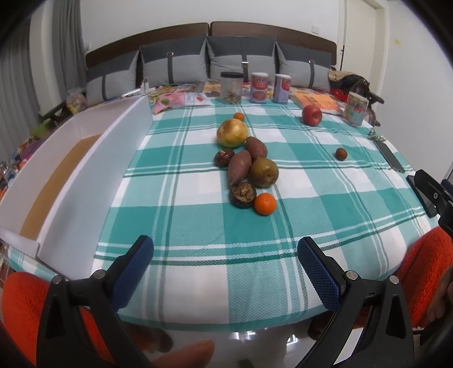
(1) Tell me if the round small orange mandarin at (265,204) would slide into a 4.8 centimeters opening without touching the sides.
Solution: Yes.
(2) If I drew a straight line from the round small orange mandarin at (265,204) to the green-checked cloth at (198,226), how long would it be? [centimetres] Leave out the unit.
Solution: 10.0
(3) Camera-to-green-checked cloth at (198,226) range? [centimetres] Leave out the unit.
Solution: 24.2
(4) Compute the depth of the round small orange mandarin at (265,204) in camera coordinates. [centimetres] Leave out the unit.
Solution: 24.4
